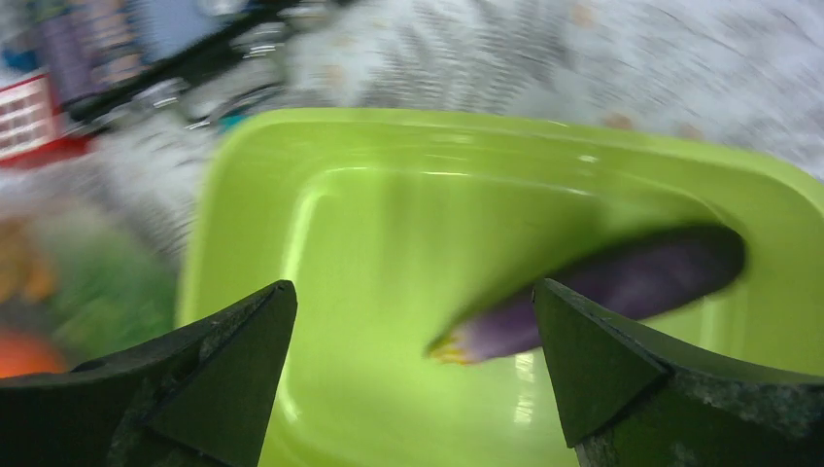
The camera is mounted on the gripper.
### Sideways distance, fingertips to the purple eggplant?
(1) right by 14.0 centimetres (2) left by 14.0 centimetres
(1) right by 14.0 centimetres

### Please report the distance between the lens and the purple eggplant.
(1) 44.8 centimetres (2) 23.9 centimetres
(2) 23.9 centimetres

